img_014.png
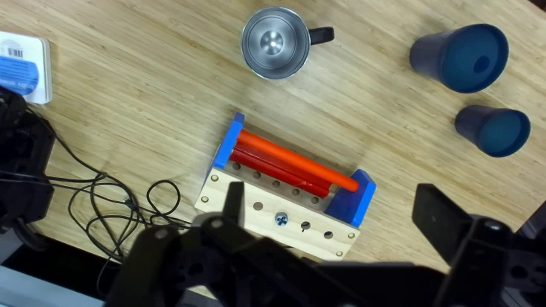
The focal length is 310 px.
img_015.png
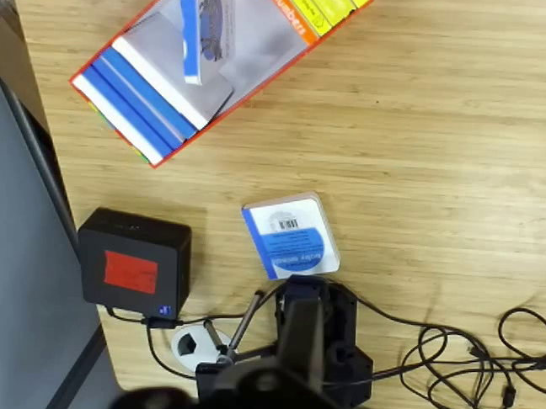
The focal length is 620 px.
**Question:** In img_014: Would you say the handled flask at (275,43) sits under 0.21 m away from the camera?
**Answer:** no

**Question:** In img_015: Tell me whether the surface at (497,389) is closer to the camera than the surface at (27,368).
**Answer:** yes

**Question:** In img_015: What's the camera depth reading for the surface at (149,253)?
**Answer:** I'd estimate 0.760 m.

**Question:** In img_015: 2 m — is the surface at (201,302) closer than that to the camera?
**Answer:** yes

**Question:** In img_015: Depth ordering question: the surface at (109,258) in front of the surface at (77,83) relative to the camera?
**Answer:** no

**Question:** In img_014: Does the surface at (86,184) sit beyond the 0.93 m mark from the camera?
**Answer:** no

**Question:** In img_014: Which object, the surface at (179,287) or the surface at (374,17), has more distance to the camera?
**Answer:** Probably the surface at (374,17).

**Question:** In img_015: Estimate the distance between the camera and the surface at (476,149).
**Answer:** I'd say 0.645 m.

